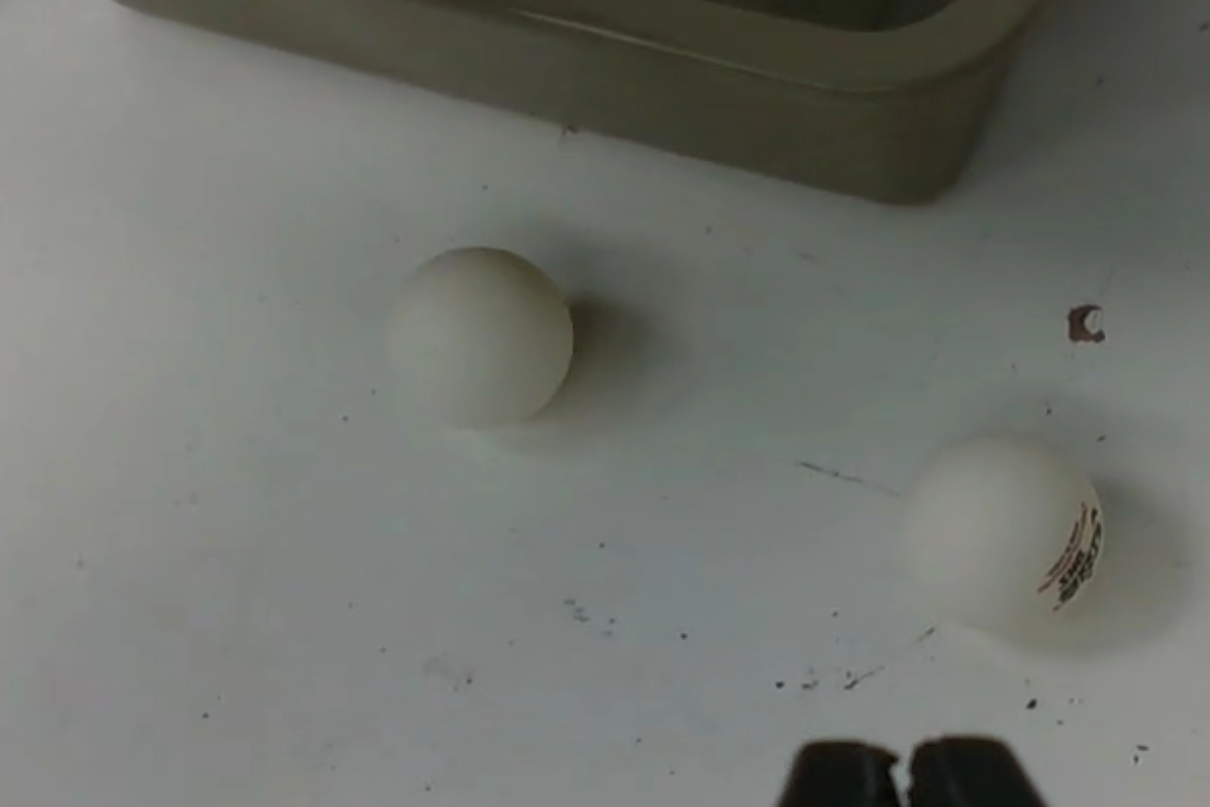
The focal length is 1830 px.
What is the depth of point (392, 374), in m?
0.422
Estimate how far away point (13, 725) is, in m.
0.393
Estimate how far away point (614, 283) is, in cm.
42.5
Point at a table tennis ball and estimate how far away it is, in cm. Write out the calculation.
Position in the image: (480, 323)
Opposite edges: (415, 271), (547, 403)
Apparent size = sqrt((547 - 415)**2 + (403 - 271)**2) = 187 px
Actual size ~ 3.9 cm
Distance from the camera = focal length * actual size / apparent size = 1830 * 3.9 / 187 = 38.2 cm
